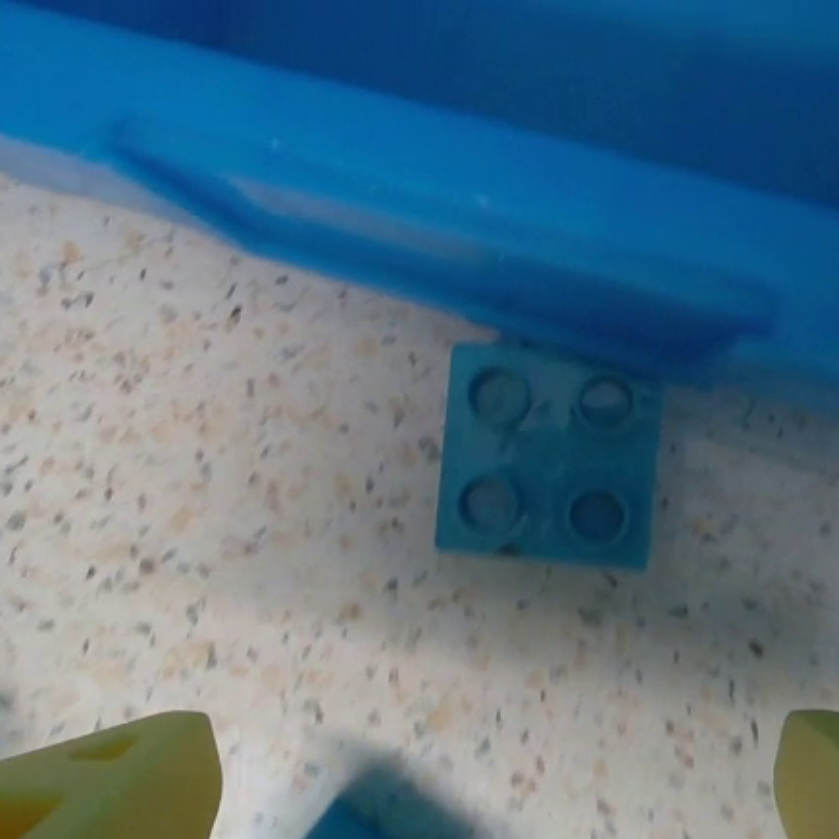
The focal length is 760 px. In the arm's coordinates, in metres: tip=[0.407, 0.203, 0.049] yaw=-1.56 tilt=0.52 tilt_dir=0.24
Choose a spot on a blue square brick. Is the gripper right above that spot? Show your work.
Blue square brick: pixel (553, 457)
Going straight down, the gripper lands at: (522, 680)
Gap right in the image: about 0.007 m
Gap up in the image: about 0.037 m
Image right, in the arm's axes = (cos(yaw), sin(yaw)) = (cos(-1.56), sin(-1.56)) = (0.011, -1.000)
Image up, in the arm's axes = (-sin(yaw), cos(yaw)) = (1.000, 0.011)
Move = gap right * image right + gap up * image up = 0.007 * (0.011, -1.000) + 0.037 * (1.000, 0.011) = (0.037, -0.007) m
Target = tip + move = (0.407, 0.203) + (0.037, -0.007) = (0.444, 0.196) m
Length of the move = sqrt(0.037^2 + (-0.007)^2) = 0.038 m
Lined up (within 0.02 m)? 0.038 >= 0.02, so no
